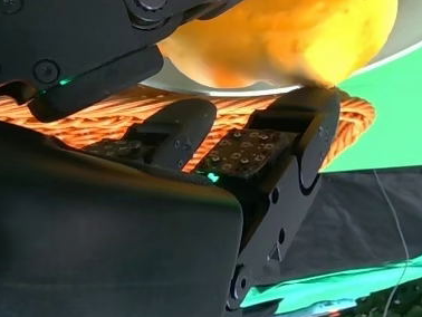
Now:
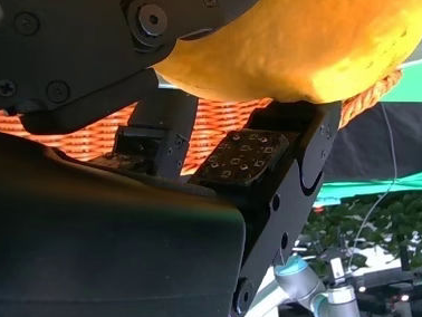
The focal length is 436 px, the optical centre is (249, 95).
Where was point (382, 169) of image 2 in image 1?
[392, 250]
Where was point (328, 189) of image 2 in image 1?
[341, 278]
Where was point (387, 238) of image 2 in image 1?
out of view
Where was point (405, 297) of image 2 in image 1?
out of view
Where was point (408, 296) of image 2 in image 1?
out of view
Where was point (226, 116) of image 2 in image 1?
hidden
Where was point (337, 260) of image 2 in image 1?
out of view
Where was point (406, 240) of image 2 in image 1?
out of view
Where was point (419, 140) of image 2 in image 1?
out of view
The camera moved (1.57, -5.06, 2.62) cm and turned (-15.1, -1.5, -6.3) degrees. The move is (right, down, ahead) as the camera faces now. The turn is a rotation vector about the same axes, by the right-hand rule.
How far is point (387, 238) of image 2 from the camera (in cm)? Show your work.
Match in image 1: out of view, so can't triangulate
Depth ≈ 449.7 cm
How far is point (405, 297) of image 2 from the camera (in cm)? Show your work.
Match in image 1: out of view, so can't triangulate
Depth ≈ 616.7 cm
